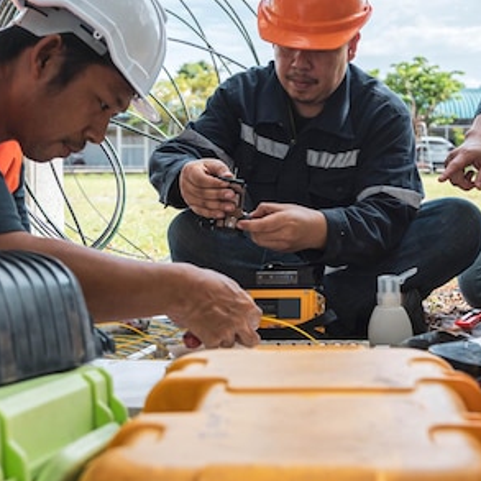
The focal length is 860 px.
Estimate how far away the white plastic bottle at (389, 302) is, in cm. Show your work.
Opposite edges: (392, 274), (389, 346)
True size ≈ 21.1 cm
Size in the image = √((392 − 389)² + (346 − 274)²) = 72 px
Distance = focal length × true size ÷ size in the image = 860 × 21.1 ÷ 72 = 252.0 cm
